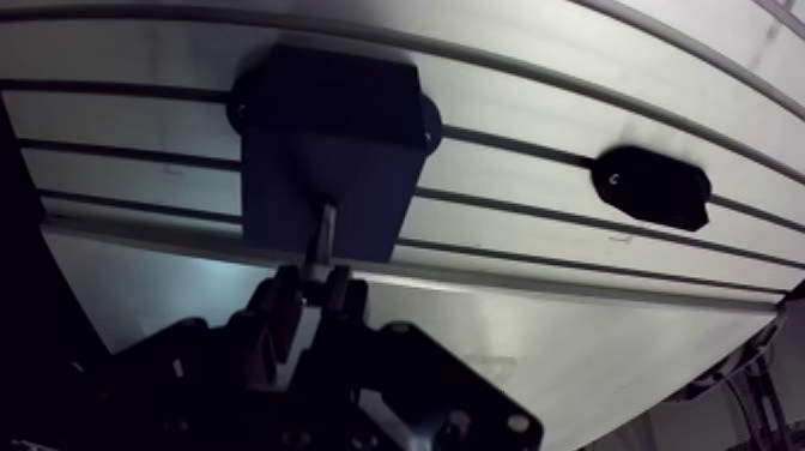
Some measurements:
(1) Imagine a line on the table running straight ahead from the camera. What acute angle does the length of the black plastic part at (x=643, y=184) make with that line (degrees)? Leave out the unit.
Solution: 88
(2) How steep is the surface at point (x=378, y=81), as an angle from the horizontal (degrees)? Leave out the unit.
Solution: 86
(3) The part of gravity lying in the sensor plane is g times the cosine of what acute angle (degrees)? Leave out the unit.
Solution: 44
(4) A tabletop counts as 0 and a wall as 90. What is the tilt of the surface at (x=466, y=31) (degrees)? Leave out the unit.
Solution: 0
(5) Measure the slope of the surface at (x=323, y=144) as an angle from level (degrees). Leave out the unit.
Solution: 3
